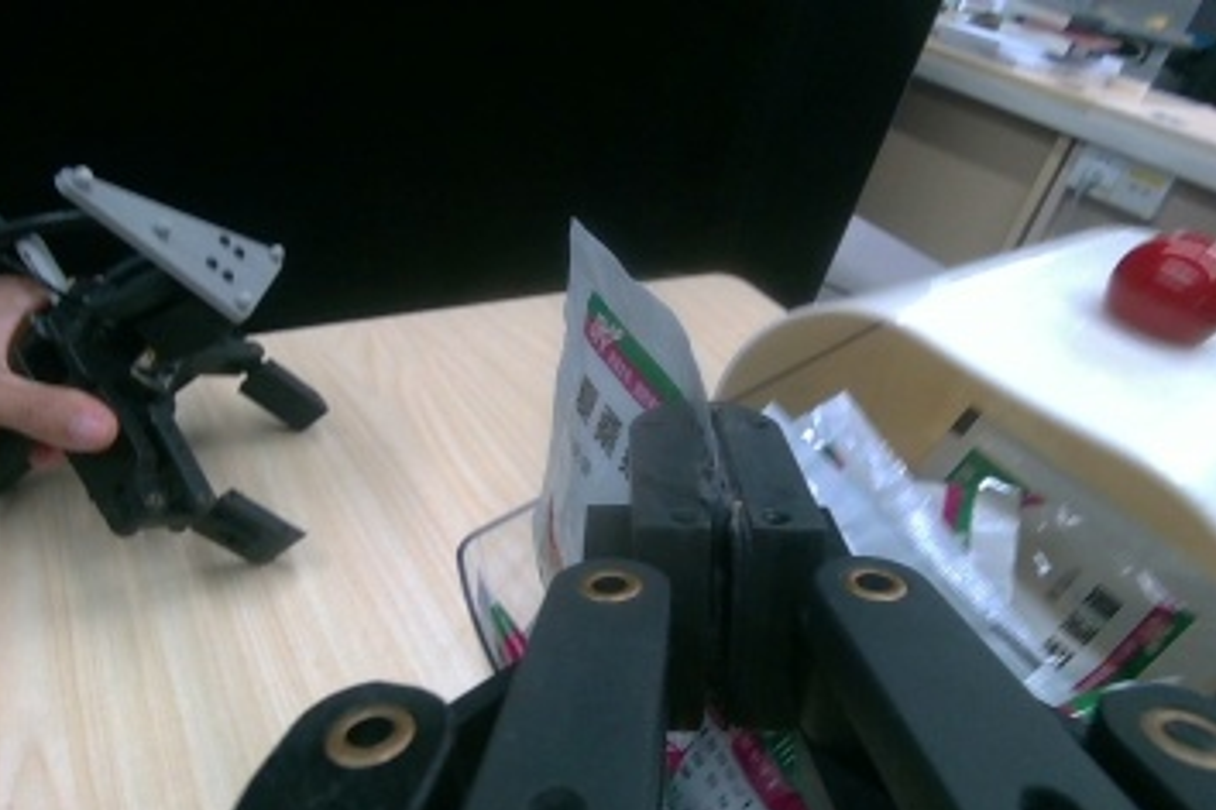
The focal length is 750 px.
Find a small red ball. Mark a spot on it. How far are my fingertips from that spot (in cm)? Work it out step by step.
Where the fingertips would meet: at (686, 455), depth ≈ 11.2 cm
Small red ball: at (1176, 283), depth ≈ 16.2 cm
Forward = object depth - fingertip depth = 16.2 - 11.2 = 5.0 cm
Right of the fingertips ≈ 11.1 cm
Down from the fingertips ≈ -3.5 cm
Distance = √(forward² + right² + down²) = √(5.0² + 11.1² + (-3.5)²) = 12.7 cm
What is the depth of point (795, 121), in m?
1.138
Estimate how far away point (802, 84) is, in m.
1.106
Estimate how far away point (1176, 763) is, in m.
0.051
